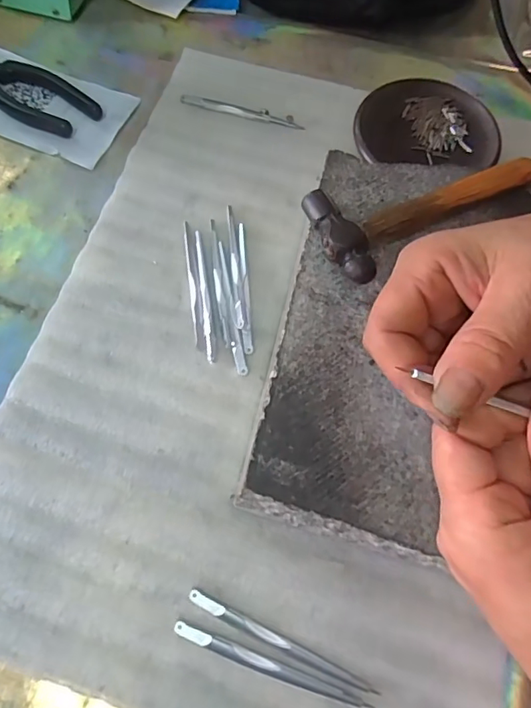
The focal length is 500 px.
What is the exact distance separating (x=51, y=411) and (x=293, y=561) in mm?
173

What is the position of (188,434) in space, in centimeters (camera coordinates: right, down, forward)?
(-5.0, 5.0, 32.5)

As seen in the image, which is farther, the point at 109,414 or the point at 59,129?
the point at 59,129

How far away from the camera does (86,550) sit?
29.9cm

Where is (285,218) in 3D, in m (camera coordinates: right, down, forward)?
(0.015, -0.106, 0.380)

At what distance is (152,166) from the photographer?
376mm

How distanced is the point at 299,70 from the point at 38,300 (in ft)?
0.99

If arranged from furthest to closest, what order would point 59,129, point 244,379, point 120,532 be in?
point 59,129, point 244,379, point 120,532

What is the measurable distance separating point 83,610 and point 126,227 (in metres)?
0.25

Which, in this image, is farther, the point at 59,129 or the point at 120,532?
the point at 59,129

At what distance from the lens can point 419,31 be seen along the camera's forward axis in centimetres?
46.5

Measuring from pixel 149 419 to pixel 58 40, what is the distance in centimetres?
37.1

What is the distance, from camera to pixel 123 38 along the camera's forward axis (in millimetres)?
429

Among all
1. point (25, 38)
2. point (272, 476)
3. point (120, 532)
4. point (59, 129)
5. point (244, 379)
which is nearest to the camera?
point (272, 476)

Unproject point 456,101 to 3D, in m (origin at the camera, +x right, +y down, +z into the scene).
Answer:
(0.161, -0.214, 0.412)

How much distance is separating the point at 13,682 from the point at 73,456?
0.11m

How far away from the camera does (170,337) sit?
34.1 cm

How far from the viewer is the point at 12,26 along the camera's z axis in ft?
1.41

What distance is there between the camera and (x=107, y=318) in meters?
0.34

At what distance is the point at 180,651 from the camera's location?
11.47 inches

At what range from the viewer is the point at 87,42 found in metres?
0.42

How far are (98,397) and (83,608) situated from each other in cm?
11.7

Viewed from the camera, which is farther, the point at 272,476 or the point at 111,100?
the point at 111,100
